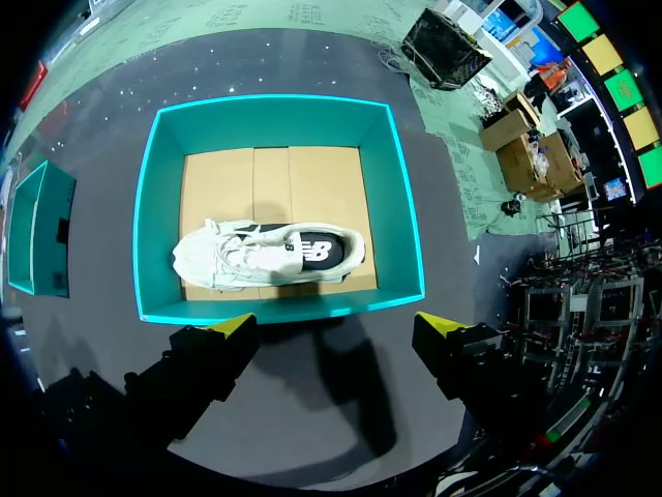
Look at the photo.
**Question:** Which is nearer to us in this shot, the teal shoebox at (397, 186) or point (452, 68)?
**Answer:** the teal shoebox at (397, 186)

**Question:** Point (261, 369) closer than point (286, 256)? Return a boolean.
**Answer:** false

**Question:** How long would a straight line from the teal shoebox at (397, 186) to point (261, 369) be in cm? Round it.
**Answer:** about 38 centimetres

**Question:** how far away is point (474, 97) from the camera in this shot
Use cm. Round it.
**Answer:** about 190 centimetres

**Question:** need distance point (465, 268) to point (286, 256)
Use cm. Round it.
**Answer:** about 43 centimetres

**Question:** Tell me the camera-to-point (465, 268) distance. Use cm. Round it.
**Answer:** about 47 centimetres

